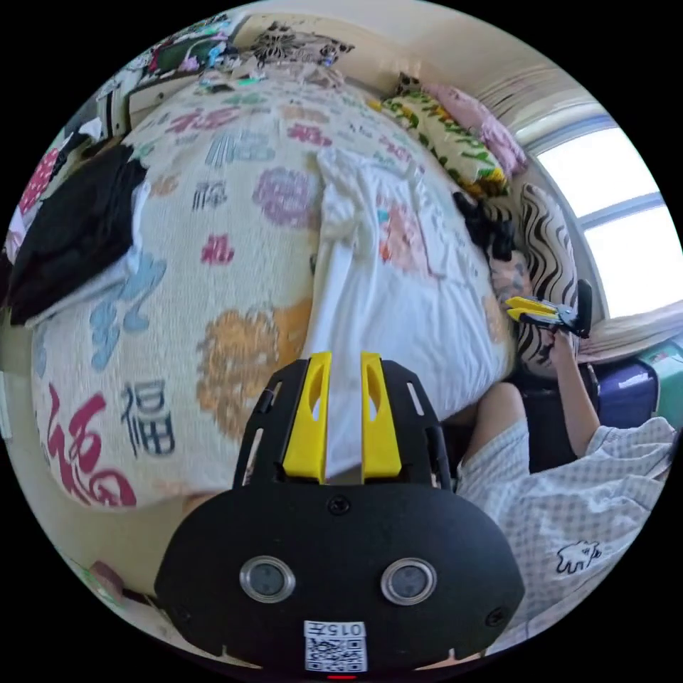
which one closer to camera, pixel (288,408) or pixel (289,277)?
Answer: Pixel (288,408).
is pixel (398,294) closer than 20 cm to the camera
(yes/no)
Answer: No.
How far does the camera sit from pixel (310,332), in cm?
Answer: 27.1 cm.
